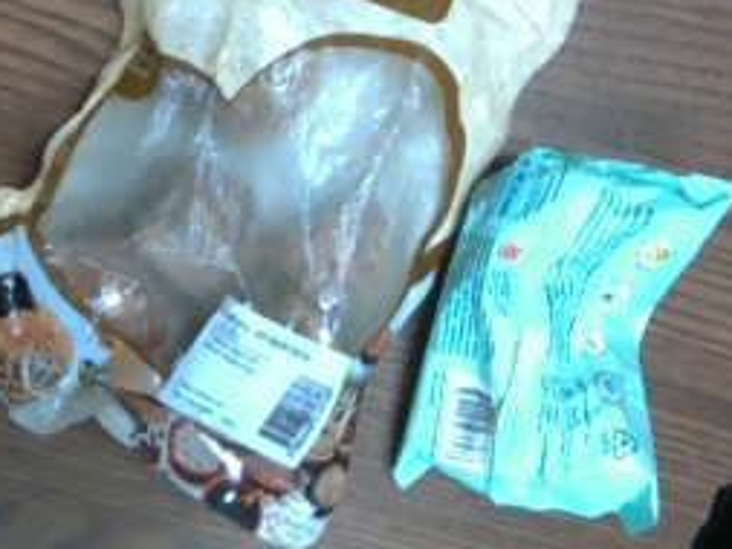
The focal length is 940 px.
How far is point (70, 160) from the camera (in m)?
0.283
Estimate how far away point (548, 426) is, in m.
0.286
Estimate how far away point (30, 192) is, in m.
0.281
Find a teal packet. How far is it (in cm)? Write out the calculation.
Pixel: (591, 229)
Edges: (524, 506), (605, 160)
Apparent size = √((605 − 524)² + (506 − 160)²) = 355 px
Real size ≈ 11.2 cm
Distance from the camera = focal length × real size ÷ apparent size = 940 × 11.2 ÷ 355 = 29.7 cm
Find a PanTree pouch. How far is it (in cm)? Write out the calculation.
Pixel: (192, 278)
Edges: (102, 77), (448, 239)
Apparent size = √((448 − 102)² + (239 − 77)²) = 382 px
Real size ≈ 12.0 cm
Distance from the camera = focal length × real size ÷ apparent size = 940 × 12.0 ÷ 382 = 29.5 cm
